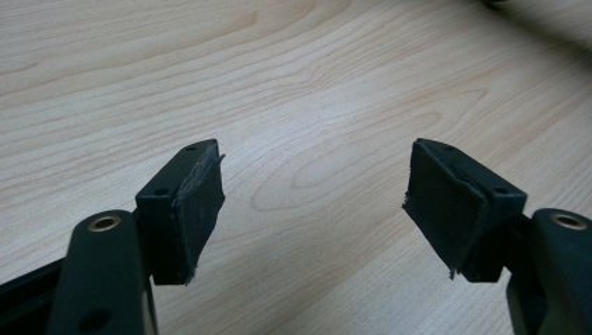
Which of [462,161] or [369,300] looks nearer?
[462,161]

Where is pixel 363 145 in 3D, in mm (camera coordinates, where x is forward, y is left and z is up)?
(161, -36, 12)

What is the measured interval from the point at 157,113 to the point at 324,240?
104 mm

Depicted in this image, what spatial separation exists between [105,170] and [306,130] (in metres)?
0.096

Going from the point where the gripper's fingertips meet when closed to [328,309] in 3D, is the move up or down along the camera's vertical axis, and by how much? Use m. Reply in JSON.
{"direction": "down", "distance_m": 0.059}

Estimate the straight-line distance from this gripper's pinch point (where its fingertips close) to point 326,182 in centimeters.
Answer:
4.1

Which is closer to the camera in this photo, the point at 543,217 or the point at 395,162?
the point at 543,217

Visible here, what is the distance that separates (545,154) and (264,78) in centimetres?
17.1

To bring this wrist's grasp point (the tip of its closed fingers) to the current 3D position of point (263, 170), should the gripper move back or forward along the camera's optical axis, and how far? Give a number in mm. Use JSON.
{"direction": "forward", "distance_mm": 37}

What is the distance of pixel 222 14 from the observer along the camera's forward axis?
20.5cm

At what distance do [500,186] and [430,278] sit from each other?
0.071 m

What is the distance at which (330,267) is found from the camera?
0.124 m

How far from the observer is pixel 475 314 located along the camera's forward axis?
12.2 centimetres

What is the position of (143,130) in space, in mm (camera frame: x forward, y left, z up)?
(147, 74, 18)

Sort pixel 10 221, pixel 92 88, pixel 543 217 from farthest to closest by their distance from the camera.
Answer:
pixel 92 88 → pixel 10 221 → pixel 543 217

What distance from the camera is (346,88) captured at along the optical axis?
0.601 ft

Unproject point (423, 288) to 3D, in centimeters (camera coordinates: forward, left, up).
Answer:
(12.5, -5.3, -5.0)

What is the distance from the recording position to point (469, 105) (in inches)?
7.54

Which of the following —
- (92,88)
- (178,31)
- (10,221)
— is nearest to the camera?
(10,221)

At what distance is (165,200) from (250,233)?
0.062 meters

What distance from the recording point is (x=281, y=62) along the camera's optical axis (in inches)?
7.39

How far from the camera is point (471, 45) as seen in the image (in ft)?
0.752

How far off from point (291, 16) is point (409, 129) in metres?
0.118

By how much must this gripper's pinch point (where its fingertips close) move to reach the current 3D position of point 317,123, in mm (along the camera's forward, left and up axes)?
(57, -7, 19)

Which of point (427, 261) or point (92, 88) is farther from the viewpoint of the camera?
point (92, 88)

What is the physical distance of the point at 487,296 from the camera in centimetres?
12.7

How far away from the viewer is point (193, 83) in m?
0.168
